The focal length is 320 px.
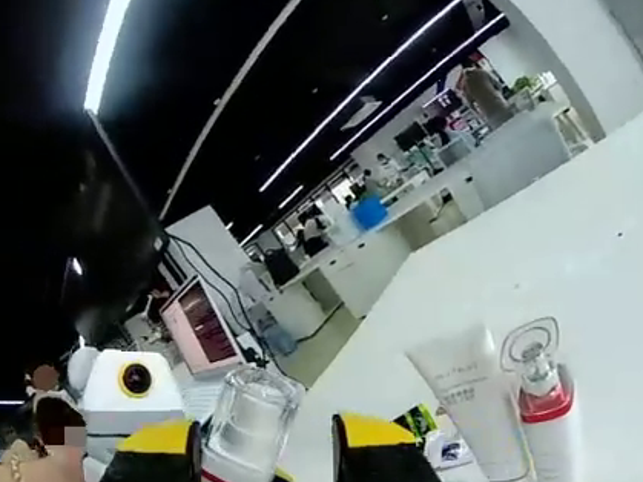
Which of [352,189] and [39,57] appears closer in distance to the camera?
[39,57]

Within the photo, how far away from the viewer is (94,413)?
0.484 feet

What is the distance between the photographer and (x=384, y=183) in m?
5.277

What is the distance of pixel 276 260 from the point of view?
3.780m

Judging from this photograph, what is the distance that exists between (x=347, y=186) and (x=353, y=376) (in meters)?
4.900

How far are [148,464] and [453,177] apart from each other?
2627 millimetres

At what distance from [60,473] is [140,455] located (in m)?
0.200

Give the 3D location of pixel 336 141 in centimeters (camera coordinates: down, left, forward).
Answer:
(-171.1, -30.2, 542.9)

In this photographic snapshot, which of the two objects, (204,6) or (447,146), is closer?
(204,6)

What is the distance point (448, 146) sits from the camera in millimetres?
3303

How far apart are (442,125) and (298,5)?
2874 mm

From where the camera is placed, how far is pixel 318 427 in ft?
1.687

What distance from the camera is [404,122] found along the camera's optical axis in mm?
4990

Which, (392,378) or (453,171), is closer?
(392,378)

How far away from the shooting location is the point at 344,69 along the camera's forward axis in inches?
151.89

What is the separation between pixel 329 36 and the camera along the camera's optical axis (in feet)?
9.986

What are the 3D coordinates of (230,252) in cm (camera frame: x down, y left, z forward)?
(15.7, 130.0, 453.4)

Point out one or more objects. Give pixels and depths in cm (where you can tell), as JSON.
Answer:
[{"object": "red-collared pump bottle", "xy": [547, 418]}, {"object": "white tube", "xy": [473, 404], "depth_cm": 17.9}]
